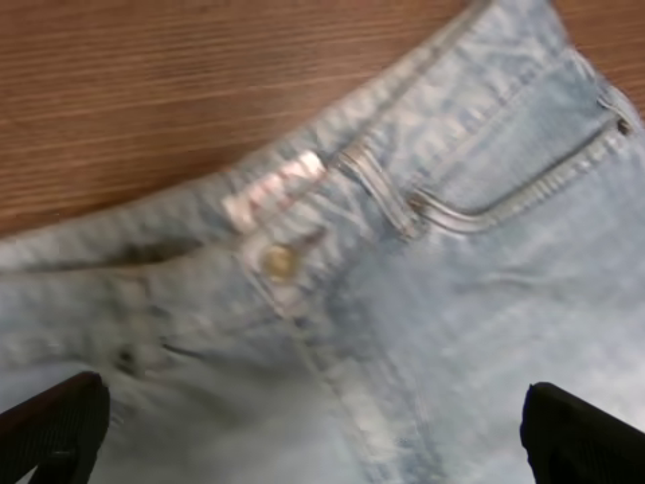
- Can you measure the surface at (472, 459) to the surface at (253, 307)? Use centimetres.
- As the crow flies, the surface at (472, 459) to the surface at (253, 307) is 15.1 centimetres.
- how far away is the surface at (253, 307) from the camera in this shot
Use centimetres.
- Looking through the camera, the surface at (253, 307) is about 21.7 centimetres away.
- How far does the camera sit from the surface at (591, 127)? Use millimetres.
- The surface at (591, 127) sits 234 millimetres from the camera.
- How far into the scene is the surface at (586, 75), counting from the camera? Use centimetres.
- From where the picture was taken, the surface at (586, 75) is about 23.1 centimetres away.
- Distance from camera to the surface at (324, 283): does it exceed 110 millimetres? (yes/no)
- Yes.
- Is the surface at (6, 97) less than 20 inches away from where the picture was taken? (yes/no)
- Yes.
